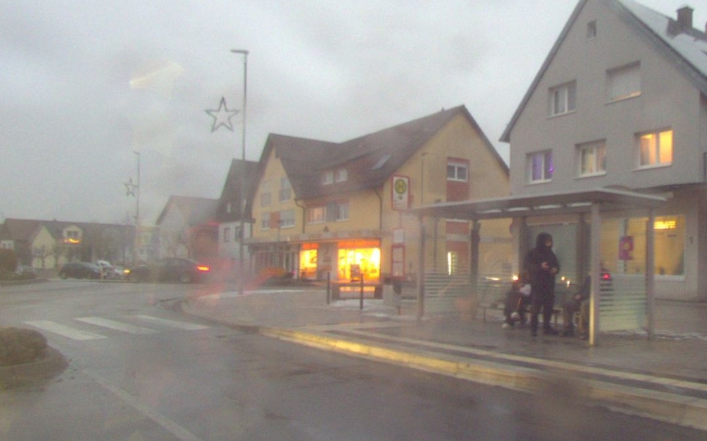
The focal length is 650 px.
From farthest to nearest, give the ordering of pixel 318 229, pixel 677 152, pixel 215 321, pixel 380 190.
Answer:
pixel 318 229 → pixel 380 190 → pixel 677 152 → pixel 215 321

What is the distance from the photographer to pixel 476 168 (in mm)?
45840

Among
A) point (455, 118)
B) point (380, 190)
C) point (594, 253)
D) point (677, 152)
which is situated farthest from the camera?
point (455, 118)

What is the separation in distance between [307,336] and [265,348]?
74 centimetres

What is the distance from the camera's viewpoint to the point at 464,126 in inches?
1791

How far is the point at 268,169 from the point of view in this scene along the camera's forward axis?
59131mm

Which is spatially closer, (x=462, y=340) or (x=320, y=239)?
(x=462, y=340)

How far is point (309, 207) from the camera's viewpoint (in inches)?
2030

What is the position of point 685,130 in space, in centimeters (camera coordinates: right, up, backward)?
(1177, 314, -2182)

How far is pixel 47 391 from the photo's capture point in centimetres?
931

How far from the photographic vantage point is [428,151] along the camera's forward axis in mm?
43802

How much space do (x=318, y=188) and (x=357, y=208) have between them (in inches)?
282

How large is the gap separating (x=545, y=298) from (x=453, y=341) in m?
2.05

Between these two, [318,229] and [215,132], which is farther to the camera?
[318,229]

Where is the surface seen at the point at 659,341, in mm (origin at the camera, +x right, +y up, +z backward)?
(4989, -1922, -9993)

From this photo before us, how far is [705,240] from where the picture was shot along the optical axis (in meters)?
21.4

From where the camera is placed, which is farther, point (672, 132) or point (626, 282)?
point (672, 132)

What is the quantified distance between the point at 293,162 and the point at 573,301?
46643mm

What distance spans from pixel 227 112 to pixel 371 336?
592 inches

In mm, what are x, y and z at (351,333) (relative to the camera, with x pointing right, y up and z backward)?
(-24, -1893, -11238)

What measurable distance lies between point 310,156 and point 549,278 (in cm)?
4825

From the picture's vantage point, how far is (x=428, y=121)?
4778cm

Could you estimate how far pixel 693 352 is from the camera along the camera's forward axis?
8281 millimetres
